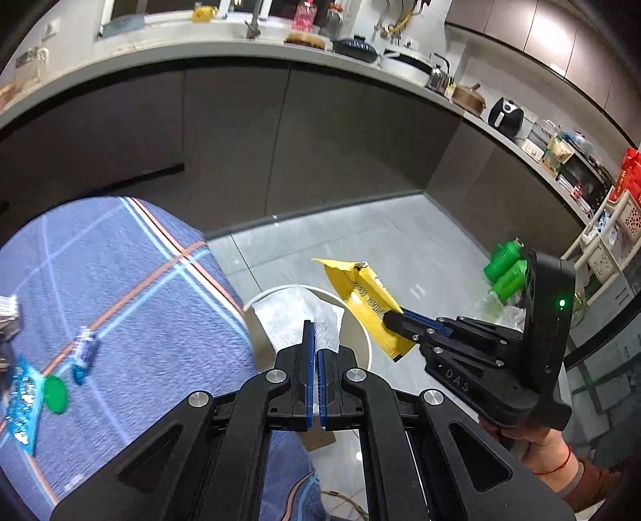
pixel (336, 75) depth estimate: 68 centimeters
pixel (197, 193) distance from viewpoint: 78 centimeters
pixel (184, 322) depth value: 20 centimeters
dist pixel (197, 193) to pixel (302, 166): 44 centimeters
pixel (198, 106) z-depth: 54 centimeters
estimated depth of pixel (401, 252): 125 centimeters
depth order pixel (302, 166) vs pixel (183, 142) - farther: pixel (302, 166)
